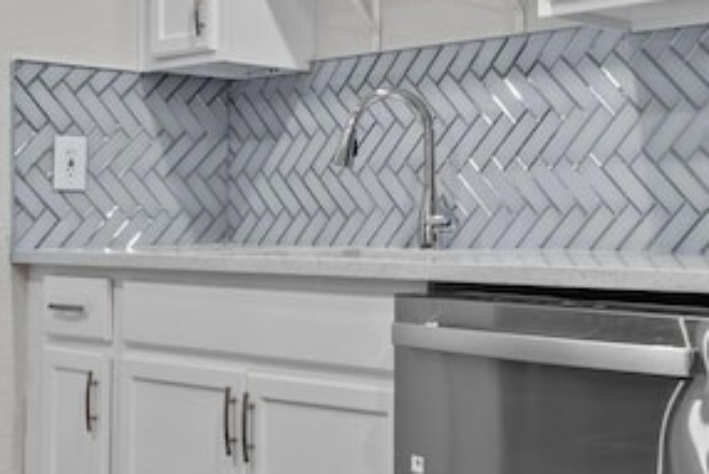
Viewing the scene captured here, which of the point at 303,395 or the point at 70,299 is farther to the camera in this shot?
the point at 70,299

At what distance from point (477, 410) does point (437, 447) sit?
11 cm

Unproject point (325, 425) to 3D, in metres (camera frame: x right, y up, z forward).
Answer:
(-0.05, -0.35, 2.31)

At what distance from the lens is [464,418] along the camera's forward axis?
6.54 ft

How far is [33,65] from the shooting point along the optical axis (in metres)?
3.12

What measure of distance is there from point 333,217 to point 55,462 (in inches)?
36.7

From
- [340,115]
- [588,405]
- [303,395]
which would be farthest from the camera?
[340,115]

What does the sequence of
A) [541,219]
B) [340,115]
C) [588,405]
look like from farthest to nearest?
[340,115] → [541,219] → [588,405]

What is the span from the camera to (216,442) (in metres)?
2.53

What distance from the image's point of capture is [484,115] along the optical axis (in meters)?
2.90

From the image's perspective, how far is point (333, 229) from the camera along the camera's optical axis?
3.27 meters

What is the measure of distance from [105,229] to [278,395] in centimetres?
113

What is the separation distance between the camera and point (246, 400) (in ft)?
8.07

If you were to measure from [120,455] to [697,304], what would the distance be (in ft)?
4.77

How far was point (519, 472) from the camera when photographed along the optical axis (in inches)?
75.2

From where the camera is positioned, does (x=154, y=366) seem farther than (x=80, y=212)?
No

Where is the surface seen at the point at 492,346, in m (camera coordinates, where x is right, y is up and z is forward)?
(0.22, -0.17, 1.93)

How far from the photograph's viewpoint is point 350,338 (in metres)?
2.26

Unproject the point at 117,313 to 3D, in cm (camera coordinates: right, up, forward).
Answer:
(-53, -17, 280)

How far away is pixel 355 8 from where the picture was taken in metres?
3.20

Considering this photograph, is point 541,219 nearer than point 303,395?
No

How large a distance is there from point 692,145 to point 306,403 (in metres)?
0.97

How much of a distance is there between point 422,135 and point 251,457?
967 millimetres
